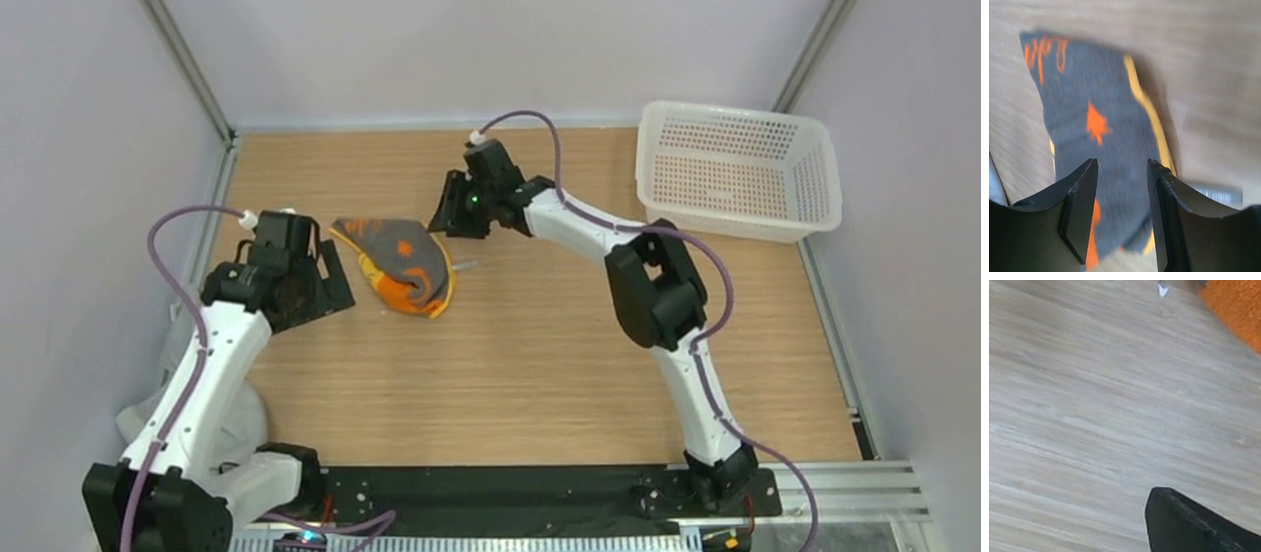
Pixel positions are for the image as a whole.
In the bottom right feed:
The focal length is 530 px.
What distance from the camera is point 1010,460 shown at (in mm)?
286

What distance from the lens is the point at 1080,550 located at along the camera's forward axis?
0.31 meters

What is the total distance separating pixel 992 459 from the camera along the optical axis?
0.28 metres

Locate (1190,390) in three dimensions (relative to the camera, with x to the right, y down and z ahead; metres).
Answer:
(0.034, -0.014, 0.301)

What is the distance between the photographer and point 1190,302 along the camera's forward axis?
28.5 cm

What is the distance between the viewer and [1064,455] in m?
0.29

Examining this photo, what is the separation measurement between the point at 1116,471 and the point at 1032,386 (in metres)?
0.07

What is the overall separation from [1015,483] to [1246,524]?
0.471 ft

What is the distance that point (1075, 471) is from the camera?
29.8cm

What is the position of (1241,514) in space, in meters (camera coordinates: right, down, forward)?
(0.068, 0.059, 0.335)

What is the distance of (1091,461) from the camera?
299mm

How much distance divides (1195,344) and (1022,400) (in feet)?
0.32

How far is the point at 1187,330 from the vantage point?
11.42 inches

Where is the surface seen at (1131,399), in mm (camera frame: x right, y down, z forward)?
(3, -9, 294)

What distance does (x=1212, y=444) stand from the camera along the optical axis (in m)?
0.32

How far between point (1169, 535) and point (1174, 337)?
17.0 cm
